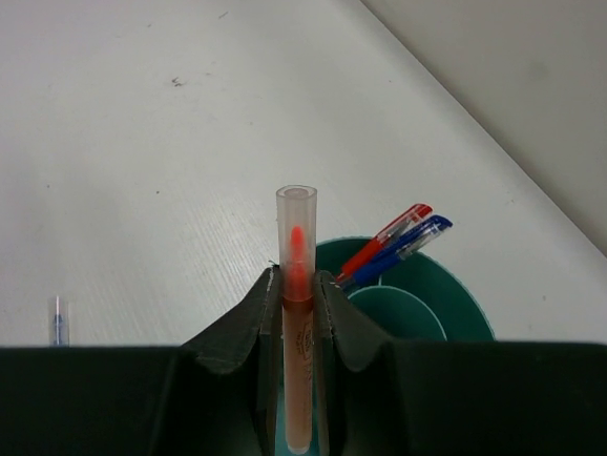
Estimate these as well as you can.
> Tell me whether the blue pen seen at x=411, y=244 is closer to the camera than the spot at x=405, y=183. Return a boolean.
True
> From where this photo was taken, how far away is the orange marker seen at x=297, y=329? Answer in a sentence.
The camera depth at the orange marker seen at x=297, y=329 is 14.2 centimetres.
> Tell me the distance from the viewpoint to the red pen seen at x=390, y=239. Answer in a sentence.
The distance between the lens and the red pen seen at x=390, y=239 is 25.3 centimetres.
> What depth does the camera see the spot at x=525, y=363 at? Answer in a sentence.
The spot at x=525, y=363 has a depth from the camera of 3.3 centimetres.
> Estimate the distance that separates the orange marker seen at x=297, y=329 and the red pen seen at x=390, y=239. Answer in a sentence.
The vector from the orange marker seen at x=297, y=329 to the red pen seen at x=390, y=239 has a length of 12.7 centimetres.
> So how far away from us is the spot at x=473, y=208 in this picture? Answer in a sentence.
From the viewpoint of this photo, the spot at x=473, y=208 is 41.1 centimetres away.
